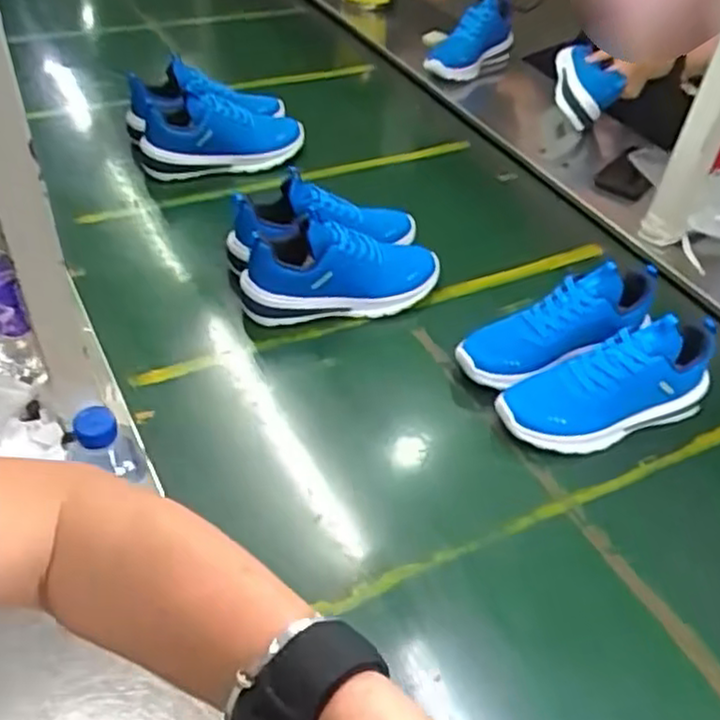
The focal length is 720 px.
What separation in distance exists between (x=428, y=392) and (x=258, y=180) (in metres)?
0.490

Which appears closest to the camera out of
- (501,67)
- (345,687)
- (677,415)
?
(345,687)

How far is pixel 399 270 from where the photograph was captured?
90.5 centimetres

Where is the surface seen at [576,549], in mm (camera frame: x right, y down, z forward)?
(215, 189, 716)

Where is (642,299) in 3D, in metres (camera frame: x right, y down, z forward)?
(0.339, -0.072, 0.863)

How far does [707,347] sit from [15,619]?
2.394 ft

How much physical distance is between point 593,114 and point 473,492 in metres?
0.759

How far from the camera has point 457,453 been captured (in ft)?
2.738

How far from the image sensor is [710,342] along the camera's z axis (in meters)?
0.793

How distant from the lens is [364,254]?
88.6cm

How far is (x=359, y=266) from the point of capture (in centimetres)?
88.5

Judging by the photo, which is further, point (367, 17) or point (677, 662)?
point (367, 17)

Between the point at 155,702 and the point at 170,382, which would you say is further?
the point at 170,382

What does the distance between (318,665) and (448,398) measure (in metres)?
0.618

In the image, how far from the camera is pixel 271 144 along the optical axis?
1.120 meters

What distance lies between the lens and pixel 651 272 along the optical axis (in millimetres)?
861

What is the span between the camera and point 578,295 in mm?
844

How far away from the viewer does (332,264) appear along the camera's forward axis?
0.868 meters

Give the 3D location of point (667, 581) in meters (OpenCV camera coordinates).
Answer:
(0.362, 0.262, 0.849)

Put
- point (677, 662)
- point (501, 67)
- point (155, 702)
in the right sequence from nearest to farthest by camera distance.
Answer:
point (155, 702)
point (677, 662)
point (501, 67)

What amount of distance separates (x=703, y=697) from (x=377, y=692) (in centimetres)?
51.7

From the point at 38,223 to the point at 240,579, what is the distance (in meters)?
0.396

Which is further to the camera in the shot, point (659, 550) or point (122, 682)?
point (659, 550)
